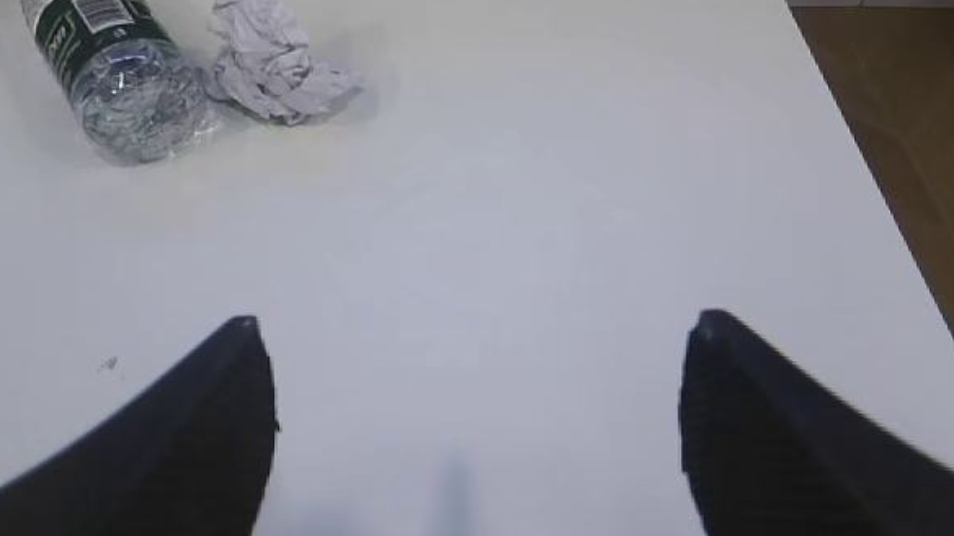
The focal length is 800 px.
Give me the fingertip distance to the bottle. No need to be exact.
From the end effector fingertips to the bottle it is 13in.
